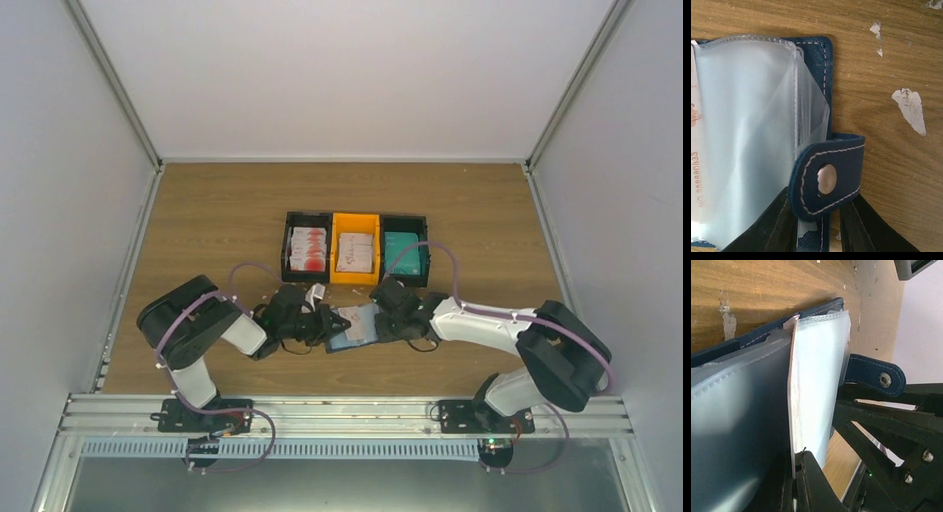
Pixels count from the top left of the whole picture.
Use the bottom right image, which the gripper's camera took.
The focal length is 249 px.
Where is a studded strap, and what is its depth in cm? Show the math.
Position in the image: (877, 376)
Edge pixels: (872, 388), (880, 360)
Size in the image = √((880 - 872)² + (388 - 360)²) = 29 px
True size ≈ 2.0 cm
Depth = focal length · true size / size in the image = 249 · 2.0 / 29 = 17.2 cm
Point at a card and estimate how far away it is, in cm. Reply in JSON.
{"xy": [793, 388], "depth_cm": 8.3}
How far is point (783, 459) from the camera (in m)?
0.08
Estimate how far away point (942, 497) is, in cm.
13.9
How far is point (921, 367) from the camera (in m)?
0.58
